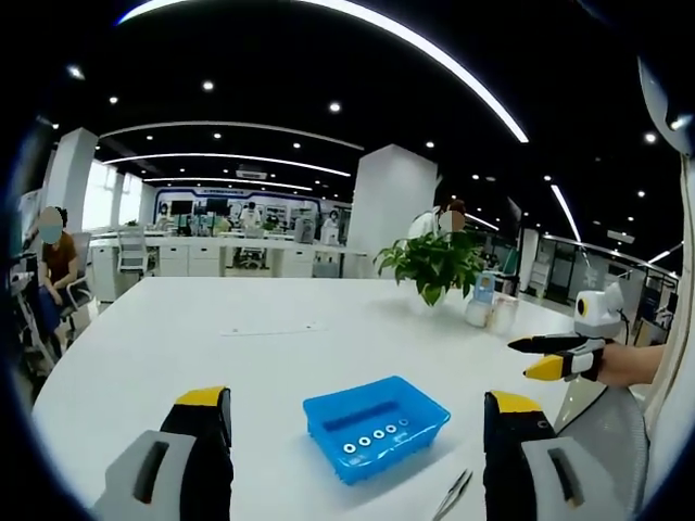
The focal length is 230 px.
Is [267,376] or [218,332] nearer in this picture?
[267,376]

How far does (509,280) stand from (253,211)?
16.585ft

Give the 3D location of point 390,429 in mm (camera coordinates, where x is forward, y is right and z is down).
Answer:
(280, 43, 215)

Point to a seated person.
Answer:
(54, 266)

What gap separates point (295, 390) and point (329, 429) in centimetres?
10.5

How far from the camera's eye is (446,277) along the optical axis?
724mm

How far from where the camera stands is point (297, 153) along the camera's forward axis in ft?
13.474

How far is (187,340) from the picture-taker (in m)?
0.393

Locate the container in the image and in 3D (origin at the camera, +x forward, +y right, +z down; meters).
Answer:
(358,394), at (0.299, -0.003, 0.162)

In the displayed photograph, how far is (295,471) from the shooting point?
190mm

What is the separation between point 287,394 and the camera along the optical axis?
12.95 inches

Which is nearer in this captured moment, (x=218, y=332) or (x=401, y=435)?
(x=401, y=435)

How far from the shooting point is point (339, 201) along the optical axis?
17.762ft

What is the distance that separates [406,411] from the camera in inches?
12.41

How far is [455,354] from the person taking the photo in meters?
0.542

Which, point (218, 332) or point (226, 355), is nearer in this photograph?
point (226, 355)

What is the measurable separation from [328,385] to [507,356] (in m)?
0.510

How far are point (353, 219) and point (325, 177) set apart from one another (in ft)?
7.370

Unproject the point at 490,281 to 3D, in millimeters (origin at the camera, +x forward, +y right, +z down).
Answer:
(755, 481, 2)
